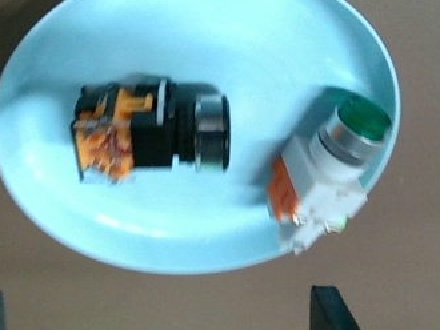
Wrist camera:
| the orange switch at column 148, row 131 vs the light blue plate at column 38, row 177 closer to fingers | The orange switch |
